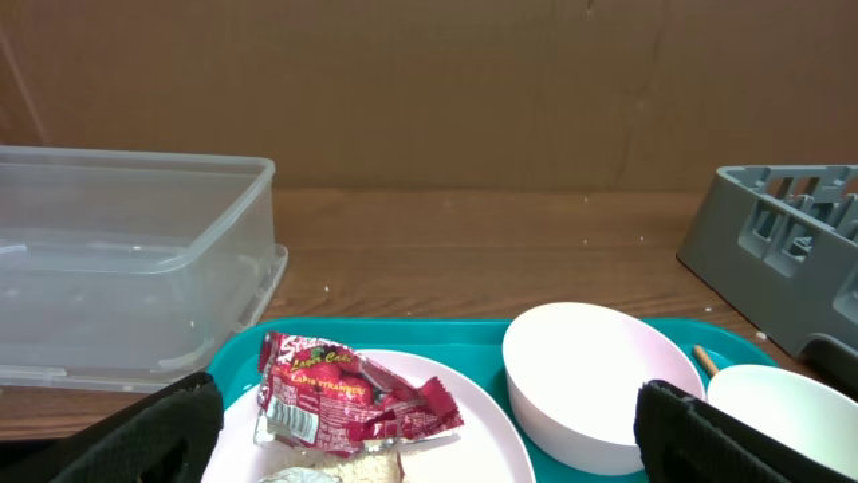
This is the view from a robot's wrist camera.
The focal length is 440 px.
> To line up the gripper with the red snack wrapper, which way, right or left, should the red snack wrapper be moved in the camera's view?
Right.
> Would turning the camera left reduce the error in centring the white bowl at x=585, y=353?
No.
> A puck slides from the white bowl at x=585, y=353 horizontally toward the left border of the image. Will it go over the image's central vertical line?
Yes.
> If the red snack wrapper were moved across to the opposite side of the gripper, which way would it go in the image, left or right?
Right.
